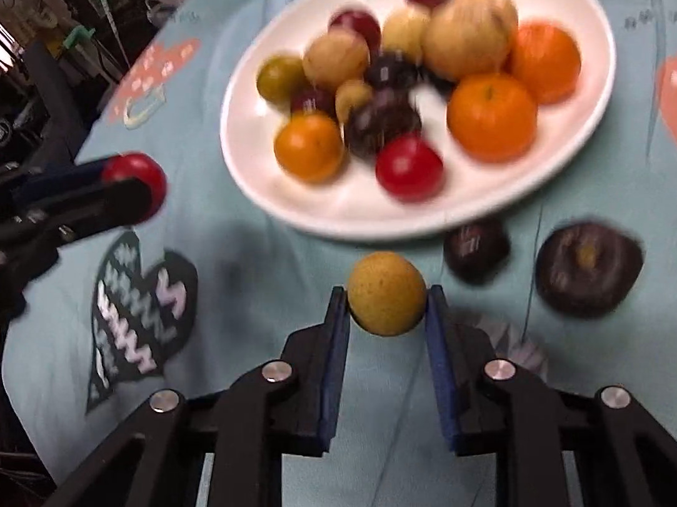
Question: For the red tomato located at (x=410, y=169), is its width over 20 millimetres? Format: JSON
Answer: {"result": true}

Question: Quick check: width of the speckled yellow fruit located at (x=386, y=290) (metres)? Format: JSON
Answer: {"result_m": 0.023}

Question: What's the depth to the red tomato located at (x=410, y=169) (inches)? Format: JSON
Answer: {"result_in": 6.9}

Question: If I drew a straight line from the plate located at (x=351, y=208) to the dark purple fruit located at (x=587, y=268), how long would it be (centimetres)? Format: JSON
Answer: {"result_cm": 11.9}

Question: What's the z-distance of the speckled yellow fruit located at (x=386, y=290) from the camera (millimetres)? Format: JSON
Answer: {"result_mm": 108}

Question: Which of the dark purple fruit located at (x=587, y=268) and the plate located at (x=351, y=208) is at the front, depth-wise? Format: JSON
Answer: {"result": "dark purple fruit"}

